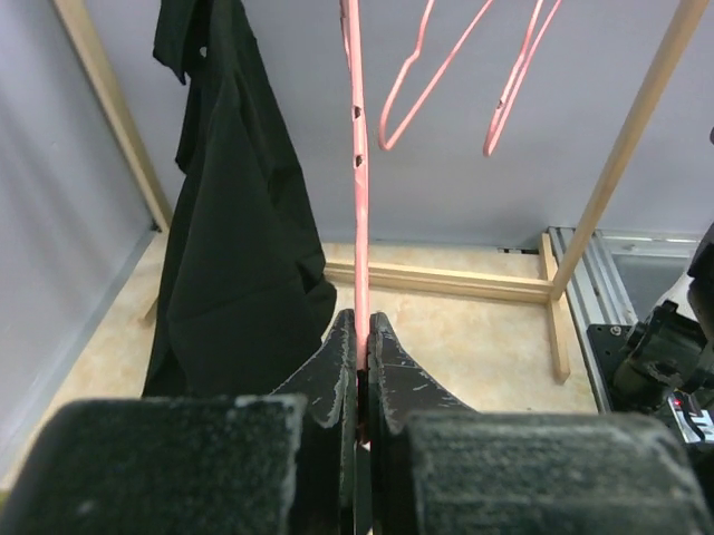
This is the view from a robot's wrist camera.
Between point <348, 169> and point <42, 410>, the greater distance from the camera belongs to point <348, 169>.
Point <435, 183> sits 73.4 centimeters from the camera.
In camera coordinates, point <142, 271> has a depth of 73.8 centimeters.
